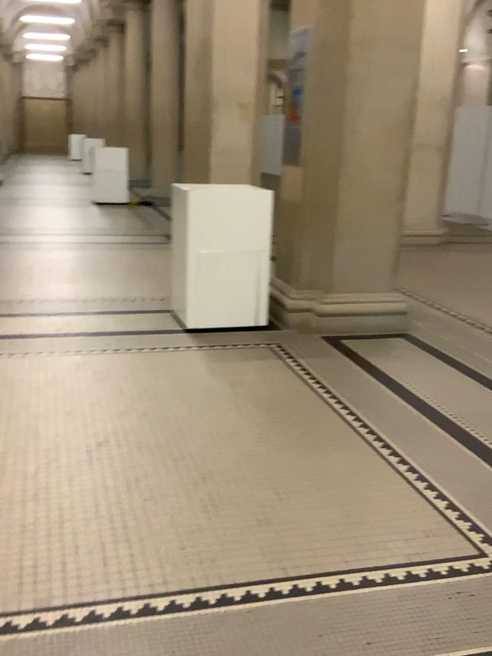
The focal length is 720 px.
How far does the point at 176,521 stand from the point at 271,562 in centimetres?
41

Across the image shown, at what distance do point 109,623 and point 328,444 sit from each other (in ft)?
4.99

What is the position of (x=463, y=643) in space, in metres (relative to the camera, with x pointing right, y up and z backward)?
(0.62, -0.90, -2.06)

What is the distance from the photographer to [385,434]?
3483mm

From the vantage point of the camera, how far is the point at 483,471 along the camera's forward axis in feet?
10.3

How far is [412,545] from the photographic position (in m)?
2.54

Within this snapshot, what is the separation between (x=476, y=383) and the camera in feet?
13.9

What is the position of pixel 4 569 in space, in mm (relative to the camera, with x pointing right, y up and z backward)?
(-777, -777, -2302)

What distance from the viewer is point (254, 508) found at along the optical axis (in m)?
2.74

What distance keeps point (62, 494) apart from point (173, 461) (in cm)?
52

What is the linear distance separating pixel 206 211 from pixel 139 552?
2944 millimetres

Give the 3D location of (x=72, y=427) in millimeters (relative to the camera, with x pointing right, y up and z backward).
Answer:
(-824, -473, -3400)

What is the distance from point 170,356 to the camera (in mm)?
4514

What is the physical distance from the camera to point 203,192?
496cm

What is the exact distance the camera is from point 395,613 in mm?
2179

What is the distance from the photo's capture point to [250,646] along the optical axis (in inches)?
79.0
